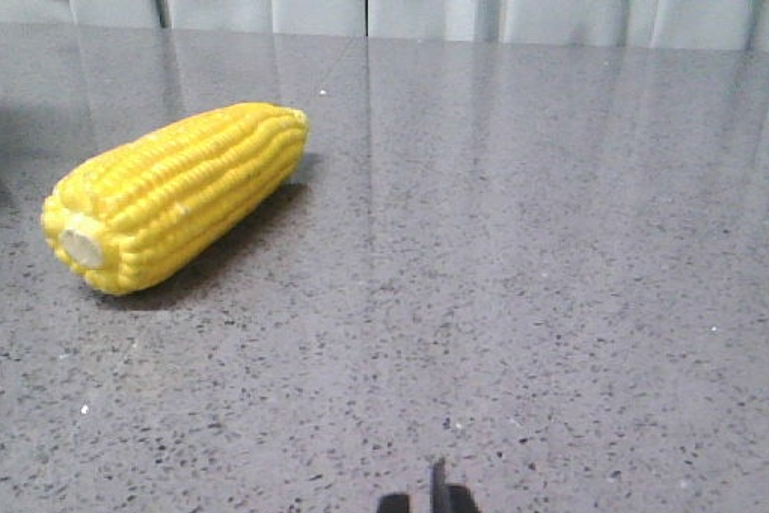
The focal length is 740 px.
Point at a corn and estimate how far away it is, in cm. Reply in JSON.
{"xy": [140, 207], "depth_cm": 26.6}
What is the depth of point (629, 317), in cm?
28.5
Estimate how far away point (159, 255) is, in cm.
27.3
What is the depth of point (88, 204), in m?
0.26
